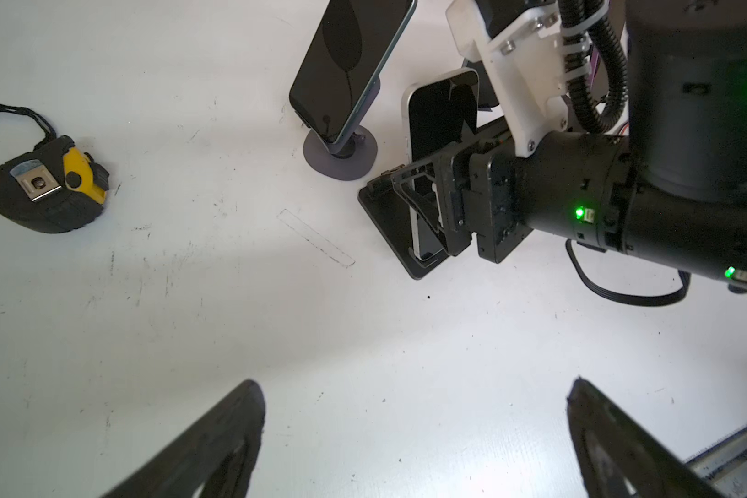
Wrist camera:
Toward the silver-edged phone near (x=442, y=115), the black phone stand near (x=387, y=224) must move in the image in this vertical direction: up.
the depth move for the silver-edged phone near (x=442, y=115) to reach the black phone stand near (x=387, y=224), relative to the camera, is farther
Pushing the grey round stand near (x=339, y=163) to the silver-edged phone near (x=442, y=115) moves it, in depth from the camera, closer
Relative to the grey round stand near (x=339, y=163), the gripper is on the right.
